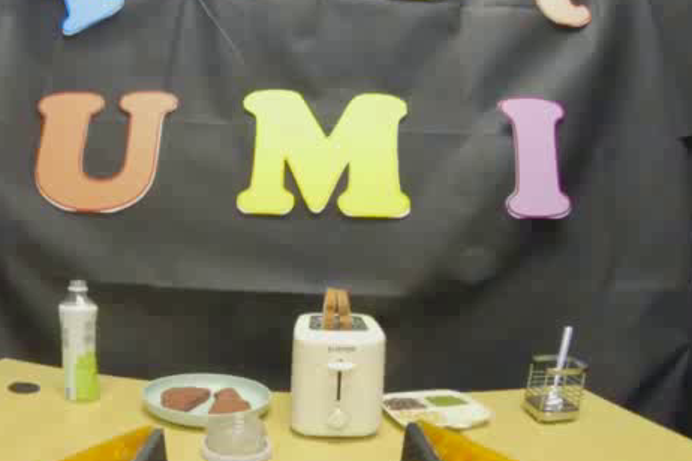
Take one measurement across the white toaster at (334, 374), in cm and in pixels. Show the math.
Physical span ≈ 11.5 cm
Endpoints: (292, 374), (382, 376)
Span in the image = sqrt((382 - 292)^2 + (376 - 374)^2) = 90 px
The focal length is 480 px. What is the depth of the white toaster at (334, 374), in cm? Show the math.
Depth = focal length * physical span / span in the image = 480 * 11.5 / 90 = 61.3 cm
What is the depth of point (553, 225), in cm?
88.2
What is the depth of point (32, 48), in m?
0.90
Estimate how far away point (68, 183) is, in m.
0.88
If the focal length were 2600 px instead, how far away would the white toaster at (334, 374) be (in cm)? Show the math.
Depth = focal length * physical span / span in the image = 2600 * 11.5 / 90 = 332.2 cm
